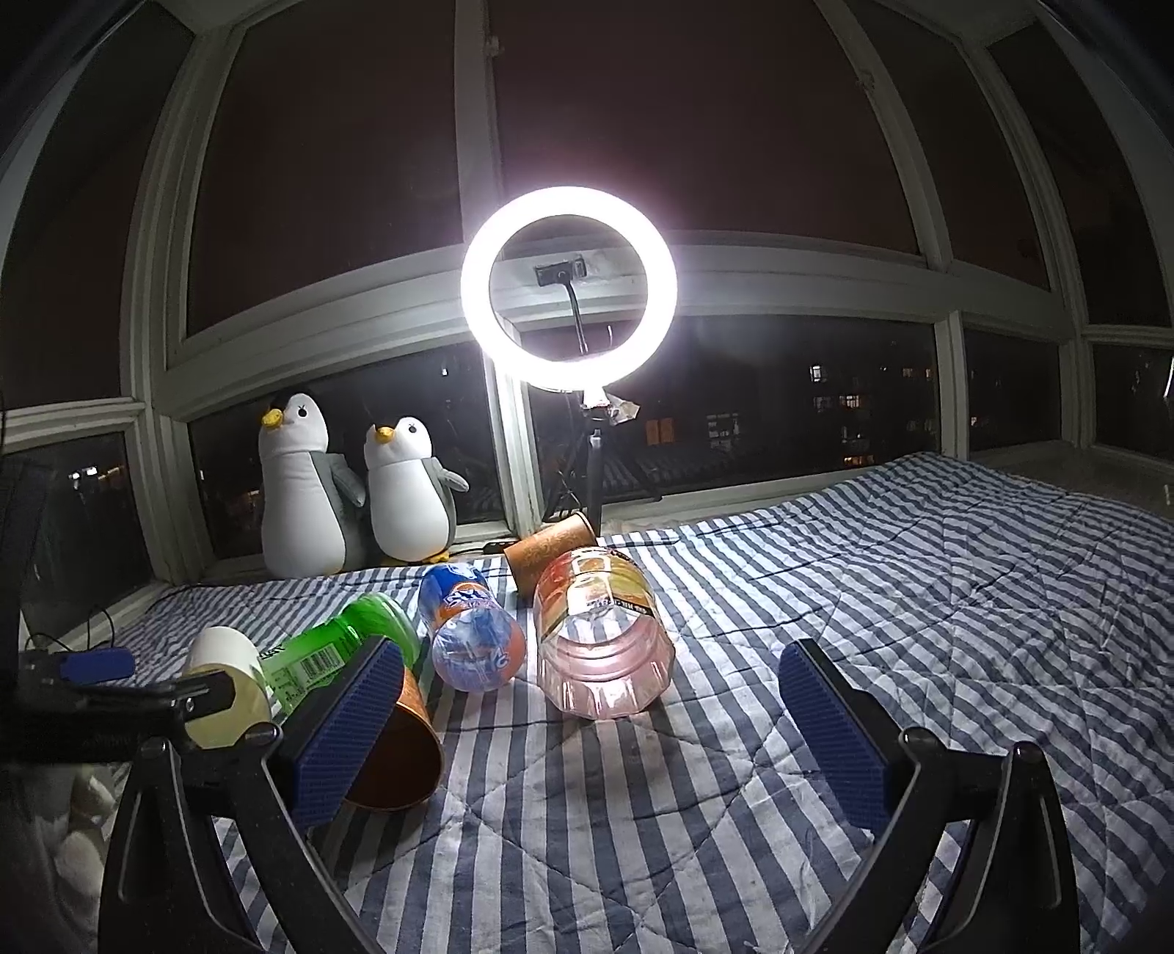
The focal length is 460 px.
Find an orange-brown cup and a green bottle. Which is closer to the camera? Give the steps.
Orange-brown cup: at (532, 555), depth ≈ 42.4 cm
Green bottle: at (307, 660), depth ≈ 25.0 cm
Comparison: 25.0 < 42.4
Closer to the camera: green bottle
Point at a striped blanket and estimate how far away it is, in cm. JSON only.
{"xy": [596, 856], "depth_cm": 15.5}
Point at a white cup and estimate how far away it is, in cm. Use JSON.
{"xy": [221, 647], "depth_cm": 23.3}
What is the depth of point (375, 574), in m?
0.535
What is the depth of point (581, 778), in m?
0.206
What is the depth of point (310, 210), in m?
0.536
